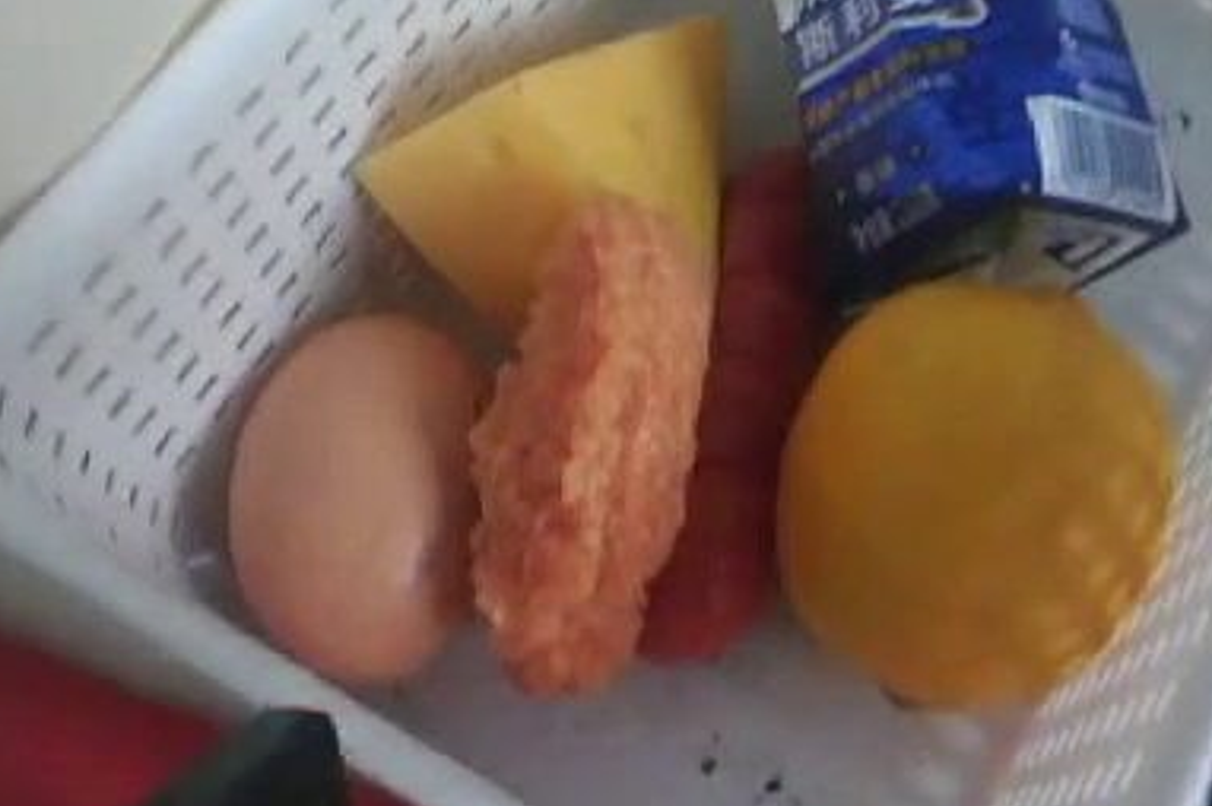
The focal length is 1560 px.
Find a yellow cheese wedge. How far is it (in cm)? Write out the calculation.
Location: (626, 115)
Endpoints: (409, 239), (721, 130)
Size in pixels = sqrt((721 - 409)^2 + (239 - 130)^2) = 330 px
Physical size: about 5.4 cm
Depth = focal length * physical size / size in pixels = 1560 * 5.4 / 330 = 25.5 cm
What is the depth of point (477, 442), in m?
0.22
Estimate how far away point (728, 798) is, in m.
0.24
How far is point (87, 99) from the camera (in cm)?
18.4
